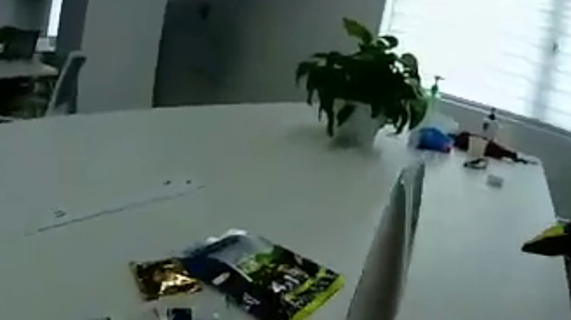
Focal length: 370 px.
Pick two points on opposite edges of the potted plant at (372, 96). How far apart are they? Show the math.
Real span ≈ 31.5 cm
Endpoints: (328, 52), (403, 127)
Apparent span = √((403 − 328)² + (127 − 52)²) = 106 px
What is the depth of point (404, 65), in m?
1.060
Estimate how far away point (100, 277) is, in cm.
29.9
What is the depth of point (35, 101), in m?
2.179
